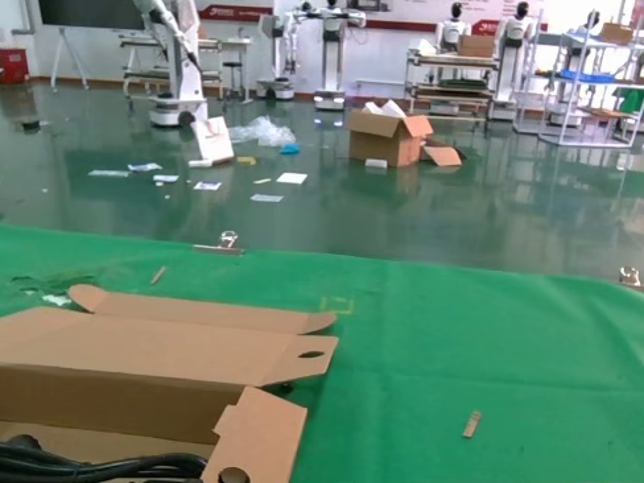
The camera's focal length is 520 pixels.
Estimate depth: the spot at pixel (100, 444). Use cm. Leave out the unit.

40.2

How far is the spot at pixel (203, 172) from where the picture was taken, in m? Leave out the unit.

3.871

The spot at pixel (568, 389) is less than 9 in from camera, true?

no

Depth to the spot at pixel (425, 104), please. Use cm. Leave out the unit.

545.2

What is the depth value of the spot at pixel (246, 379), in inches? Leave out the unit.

16.2

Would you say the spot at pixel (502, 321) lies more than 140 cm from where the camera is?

no

